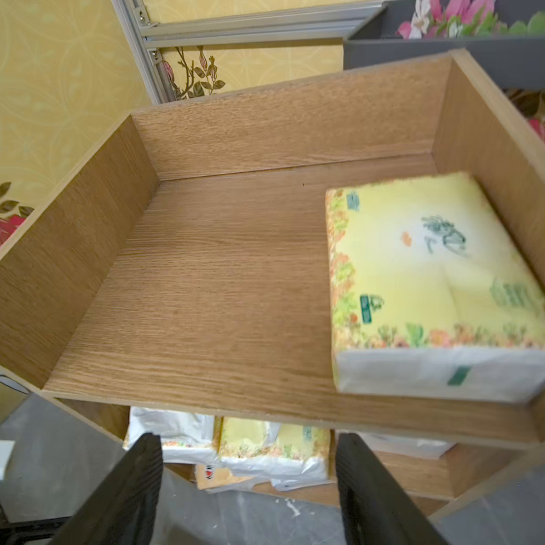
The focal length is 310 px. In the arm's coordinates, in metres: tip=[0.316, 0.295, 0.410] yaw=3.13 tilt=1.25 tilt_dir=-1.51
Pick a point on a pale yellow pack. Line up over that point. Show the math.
Pale yellow pack: pixel (435, 274)
Where the gripper would land: (278, 505)
Offset right in the image: about 0.090 m
Offset up in the image: about 0.077 m
Image right, in the arm's axes = (cos(yaw), sin(yaw)) = (cos(3.13), sin(3.13)) = (-1.000, 0.012)
Image up, in the arm's axes = (-sin(yaw), cos(yaw)) = (-0.012, -1.000)
Move = offset right * image right + offset up * image up = 0.090 * (-1.000, 0.012) + 0.077 * (-0.012, -1.000) = (-0.091, -0.076) m
Goal = tip + move = (0.316, 0.295) + (-0.091, -0.076) = (0.225, 0.219) m
Distance to move = sqrt((-0.091)^2 + (-0.076)^2) = 0.119 m
Lined up before the move (within 0.02 m)? 0.119 >= 0.02, so no
